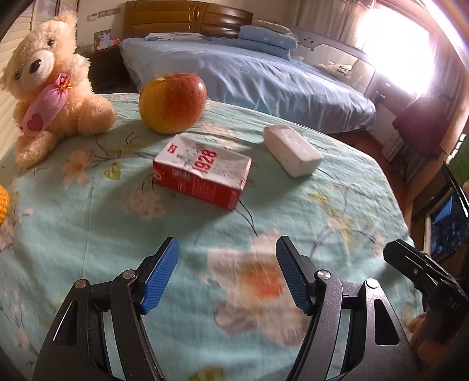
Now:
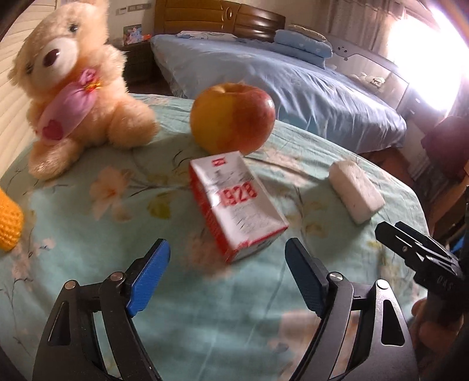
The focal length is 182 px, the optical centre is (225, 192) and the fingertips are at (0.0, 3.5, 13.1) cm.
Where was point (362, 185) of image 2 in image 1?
[294, 142]
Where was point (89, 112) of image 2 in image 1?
[62, 108]
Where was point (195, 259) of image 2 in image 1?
[135, 204]
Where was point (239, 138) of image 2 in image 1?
[172, 113]
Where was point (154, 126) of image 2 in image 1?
[112, 114]
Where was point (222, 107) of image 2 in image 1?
[157, 91]
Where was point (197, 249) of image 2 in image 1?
[138, 197]
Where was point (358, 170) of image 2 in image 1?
[292, 132]
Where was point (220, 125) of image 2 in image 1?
[157, 106]
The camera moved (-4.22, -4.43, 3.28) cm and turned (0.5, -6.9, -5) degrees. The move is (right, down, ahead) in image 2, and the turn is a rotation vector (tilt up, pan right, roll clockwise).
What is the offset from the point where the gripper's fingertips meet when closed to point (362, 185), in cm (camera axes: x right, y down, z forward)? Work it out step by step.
In image 1: (294, 142)
Lens distortion: too large to triangulate
Depth ≈ 16.9 cm
Right of the camera ≈ 16.1 cm
Down from the camera ≈ -0.9 cm
Offset = (right, down, depth) - fingertips = (16.1, -0.9, 16.9) - (0.0, 3.5, 13.1) = (16.1, -4.4, 3.8) cm
Between the fingers? no
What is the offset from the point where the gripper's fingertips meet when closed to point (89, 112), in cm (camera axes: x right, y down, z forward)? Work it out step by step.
In image 1: (62, 108)
Lens distortion: too large to triangulate
Depth ≈ 14.0 cm
Right of the camera ≈ -14.7 cm
Down from the camera ≈ -8.6 cm
Offset = (right, down, depth) - fingertips = (-14.7, -8.6, 14.0) - (0.0, 3.5, 13.1) = (-14.7, -12.1, 0.9) cm
Between the fingers? no
